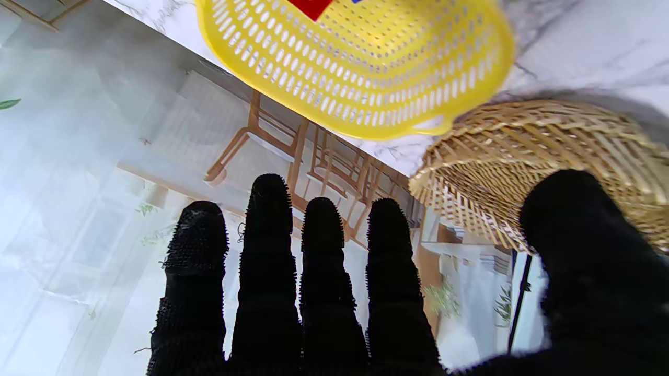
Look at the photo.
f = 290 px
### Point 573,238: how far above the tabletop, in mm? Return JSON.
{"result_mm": 164}

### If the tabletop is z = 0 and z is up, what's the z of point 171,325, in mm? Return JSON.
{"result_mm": 216}

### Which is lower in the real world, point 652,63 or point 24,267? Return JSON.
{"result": "point 652,63"}

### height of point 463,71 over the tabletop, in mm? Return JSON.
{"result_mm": 49}

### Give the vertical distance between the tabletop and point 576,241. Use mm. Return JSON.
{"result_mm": 165}

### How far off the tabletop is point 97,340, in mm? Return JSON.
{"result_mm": 413}

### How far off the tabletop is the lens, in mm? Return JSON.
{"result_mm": 185}

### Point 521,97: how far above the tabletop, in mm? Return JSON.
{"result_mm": 0}

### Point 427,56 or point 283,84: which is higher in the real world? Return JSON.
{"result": "point 283,84"}

